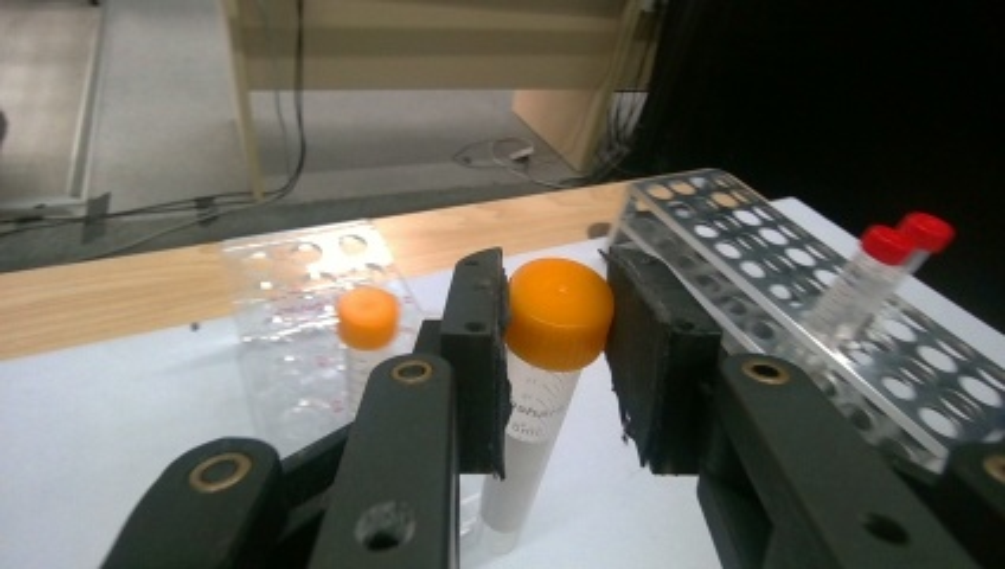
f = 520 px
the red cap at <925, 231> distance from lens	26.5 cm.
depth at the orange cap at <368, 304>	17.3 cm.
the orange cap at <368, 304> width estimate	1.8 cm.
